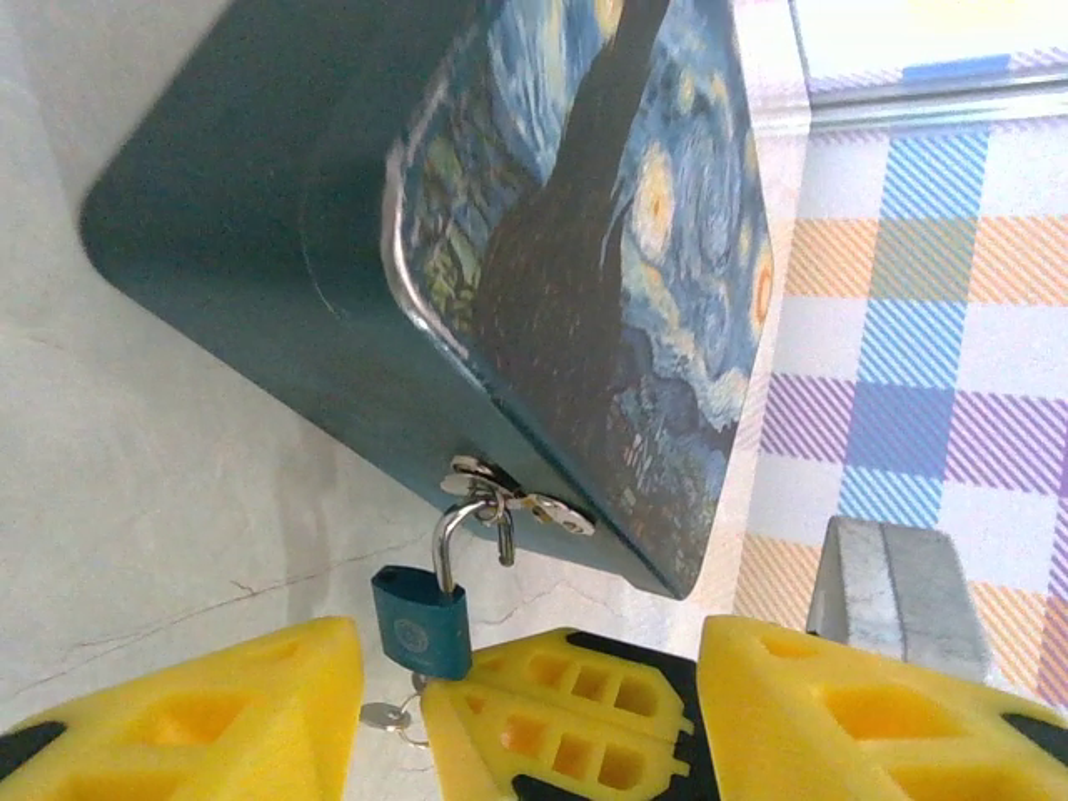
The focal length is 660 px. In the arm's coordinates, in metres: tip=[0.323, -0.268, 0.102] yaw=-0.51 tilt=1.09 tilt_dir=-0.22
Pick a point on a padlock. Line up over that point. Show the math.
Padlock: at (418, 621)
Where the gripper would land: (169, 539)
Offset right in the image ≈ 0.039 m
Offset up in the image ≈ -0.030 m
Image right, in the arm's axes = (cos(yaw), sin(yaw)) = (cos(-0.51), sin(-0.51)) = (0.873, -0.488)
Image up, in the arm's axes = (-sin(yaw), cos(yaw)) = (0.488, 0.873)
Move = offset right × image right + offset up × image up = 0.039 × (0.873, -0.488) + (-0.030) × (0.488, 0.873) = (0.019, -0.045) m
Goal = tip + move = (0.323, -0.268) + (0.019, -0.045) = (0.342, -0.313) m
Distance to move = √(0.019² + (-0.045)²) = 0.049 m
Lined up to begin with (within 0.02 m)? 0.049 ≥ 0.02, so no
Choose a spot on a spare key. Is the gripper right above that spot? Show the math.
Spare key: at (389, 718)
Where the gripper would land: (169, 539)
Offset right in the image ≈ 0.058 m
Offset up in the image ≈ -0.079 m
Image right, in the arm's axes = (cos(yaw), sin(yaw)) = (cos(-0.51), sin(-0.51)) = (0.873, -0.488)
Image up, in the arm's axes = (-sin(yaw), cos(yaw)) = (0.488, 0.873)
Move = offset right × image right + offset up × image up = 0.058 × (0.873, -0.488) + (-0.079) × (0.488, 0.873) = (0.012, -0.097) m
Goal = tip + move = (0.323, -0.268) + (0.012, -0.097) = (0.335, -0.365) m
Distance to move = √(0.012² + (-0.097)²) = 0.098 m
Lined up (within 0.02 m)? 0.098 ≥ 0.02, so no
